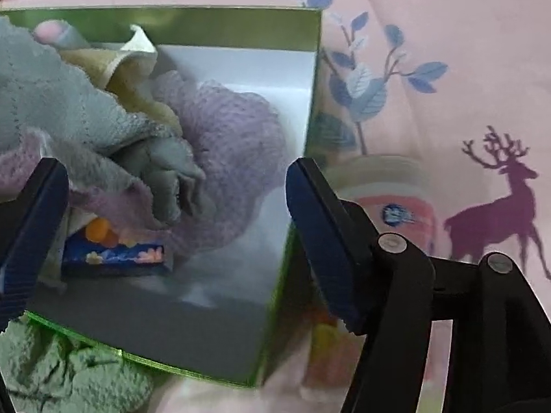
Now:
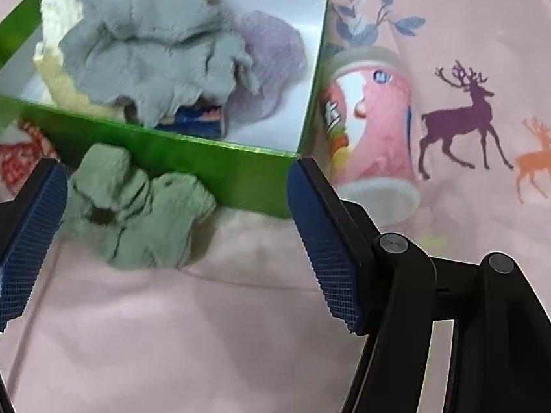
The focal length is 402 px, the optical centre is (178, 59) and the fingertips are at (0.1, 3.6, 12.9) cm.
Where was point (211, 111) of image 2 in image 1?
[150, 251]
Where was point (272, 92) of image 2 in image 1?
[238, 209]
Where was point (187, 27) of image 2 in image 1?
[103, 144]
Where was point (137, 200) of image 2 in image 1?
[53, 378]
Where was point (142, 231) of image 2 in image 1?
out of view
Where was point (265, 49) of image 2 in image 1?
[226, 152]
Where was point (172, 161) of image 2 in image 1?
[91, 339]
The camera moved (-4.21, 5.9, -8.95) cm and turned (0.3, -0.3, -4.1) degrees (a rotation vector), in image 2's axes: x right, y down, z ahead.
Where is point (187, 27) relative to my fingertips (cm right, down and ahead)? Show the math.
Same point in image 1: (103, 144)
Lens distortion: small
Corrected for the turn = (103, 144) rotated by (-0.3, 0.3, 4.1) degrees = (99, 141)
Disparity in y = 141 - 27 = 114 px
Pixels from centre = 141 - 59 = 82 px
Depth = (focal length × move down - pixels from centre × move ahead) / disparity = (402 × 5.9 - 82 × (-8.95)) / 114 = (2371.8 - (-733.9)) / 114 = 3105.7 / 114 = 27.2 cm
Right of the camera = (x - centre x) × depth / focal length = (187 - 178) × 27.2 / 402 = 0.6 cm
Down from the camera = (y - centre y) × depth / focal length = (27 - 59) × 27.2 / 402 = -2.2 cm
Offset = (right, down, depth) - fingertips = (0.6, -2.2, 27.2) - (0.1, 3.6, 12.9) = (0.5, -5.8, 14.3) cm
Is that point where the fingertips would close? no
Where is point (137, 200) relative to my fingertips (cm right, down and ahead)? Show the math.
Same point in image 1: (53, 378)
Lens distortion: too large to triangulate
Depth by eye ≈ 22.0 cm
Right of the camera ≈ -2.4 cm
Down from the camera ≈ 8.1 cm
Offset = (right, down, depth) - fingertips = (-2.4, 8.1, 22.0) - (0.1, 3.6, 12.9) = (-2.5, 4.5, 9.1) cm
Is that point where the fingertips would close? no
